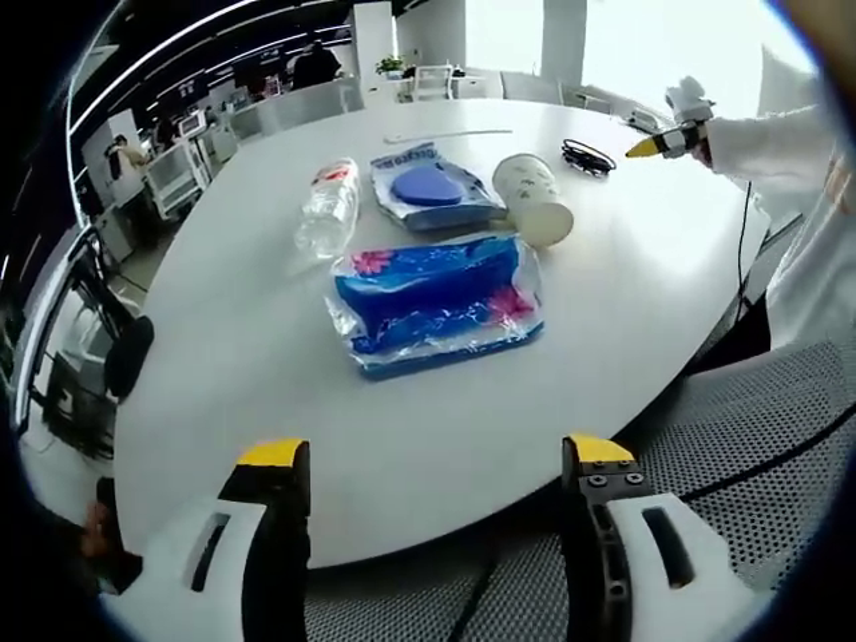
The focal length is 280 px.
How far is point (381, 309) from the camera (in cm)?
17.9
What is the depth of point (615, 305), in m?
0.205
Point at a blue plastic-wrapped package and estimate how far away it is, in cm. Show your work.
Location: (411, 308)
Opposite edges: (333, 320), (539, 294)
Apparent size = sqrt((539 - 333)^2 + (320 - 294)^2) = 208 px
Actual size ≈ 14.4 cm
Distance from the camera = focal length * actual size / apparent size = 280 * 14.4 / 208 = 19.4 cm
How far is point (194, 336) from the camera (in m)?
0.193
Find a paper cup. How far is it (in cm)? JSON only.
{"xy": [524, 181], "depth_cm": 22.6}
